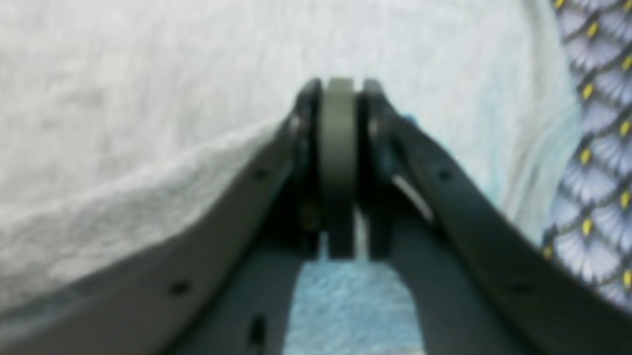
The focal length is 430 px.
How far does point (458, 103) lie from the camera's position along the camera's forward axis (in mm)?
236

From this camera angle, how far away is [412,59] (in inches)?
9.73

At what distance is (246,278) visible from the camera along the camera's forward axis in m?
0.069

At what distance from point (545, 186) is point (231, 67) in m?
0.185

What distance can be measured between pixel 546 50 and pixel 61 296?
11.09 inches

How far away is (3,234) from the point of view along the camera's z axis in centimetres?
20.8

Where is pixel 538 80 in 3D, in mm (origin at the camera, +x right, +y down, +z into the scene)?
(131, -56, 238)

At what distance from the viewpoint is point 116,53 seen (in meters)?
0.255

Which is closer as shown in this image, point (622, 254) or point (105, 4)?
point (622, 254)

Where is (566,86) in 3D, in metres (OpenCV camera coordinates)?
(0.146, -0.052, 0.234)

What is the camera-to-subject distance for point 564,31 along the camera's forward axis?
245 mm

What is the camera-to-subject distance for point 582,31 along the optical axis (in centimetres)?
24.4

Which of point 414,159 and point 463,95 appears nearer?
point 414,159

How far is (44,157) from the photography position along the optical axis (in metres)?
0.236

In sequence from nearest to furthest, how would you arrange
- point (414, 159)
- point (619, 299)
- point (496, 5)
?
1. point (414, 159)
2. point (619, 299)
3. point (496, 5)

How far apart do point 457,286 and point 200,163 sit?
0.584ft

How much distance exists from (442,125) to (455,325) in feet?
0.578

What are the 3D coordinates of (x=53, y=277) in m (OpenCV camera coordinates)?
(-0.114, 0.043, 0.204)

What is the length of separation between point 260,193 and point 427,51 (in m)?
0.202

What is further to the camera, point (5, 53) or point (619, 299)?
point (5, 53)

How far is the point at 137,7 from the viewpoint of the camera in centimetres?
26.4

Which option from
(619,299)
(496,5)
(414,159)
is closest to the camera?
(414,159)

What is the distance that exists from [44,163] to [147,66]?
72 millimetres
